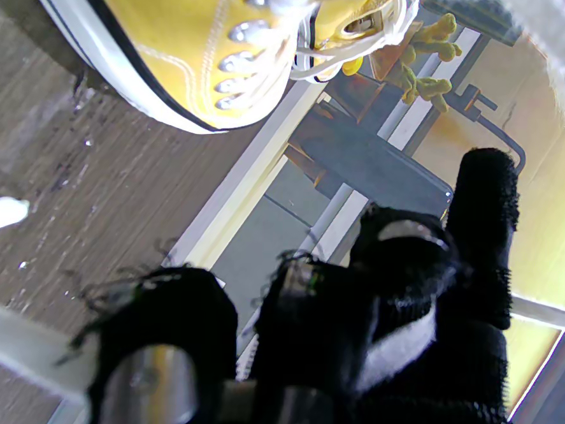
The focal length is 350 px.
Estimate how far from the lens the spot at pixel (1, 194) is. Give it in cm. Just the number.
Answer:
14.6
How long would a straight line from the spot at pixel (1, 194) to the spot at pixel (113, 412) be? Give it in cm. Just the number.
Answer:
11.8
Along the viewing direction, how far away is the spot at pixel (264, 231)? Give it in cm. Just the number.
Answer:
51.2
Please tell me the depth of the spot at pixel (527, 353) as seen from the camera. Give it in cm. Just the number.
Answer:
47.8
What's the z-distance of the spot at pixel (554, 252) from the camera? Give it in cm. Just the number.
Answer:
48.6
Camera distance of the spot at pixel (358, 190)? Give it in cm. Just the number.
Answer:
50.2
